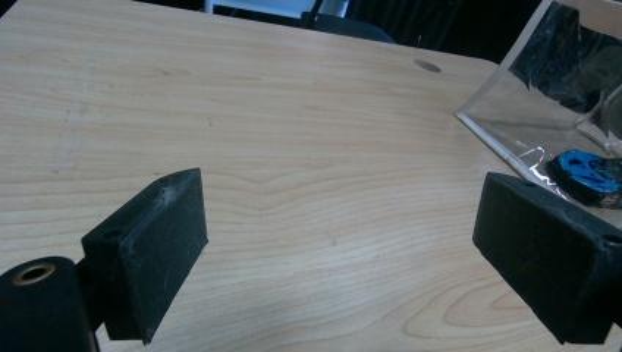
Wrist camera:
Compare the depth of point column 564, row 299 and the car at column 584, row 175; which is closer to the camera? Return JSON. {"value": "point column 564, row 299"}
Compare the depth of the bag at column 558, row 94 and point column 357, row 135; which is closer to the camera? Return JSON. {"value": "point column 357, row 135"}
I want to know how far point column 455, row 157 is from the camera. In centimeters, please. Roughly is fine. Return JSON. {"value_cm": 32}
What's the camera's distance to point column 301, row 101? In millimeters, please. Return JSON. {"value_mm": 328}
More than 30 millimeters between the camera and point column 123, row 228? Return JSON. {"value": true}
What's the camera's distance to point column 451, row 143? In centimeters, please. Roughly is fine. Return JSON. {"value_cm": 35}
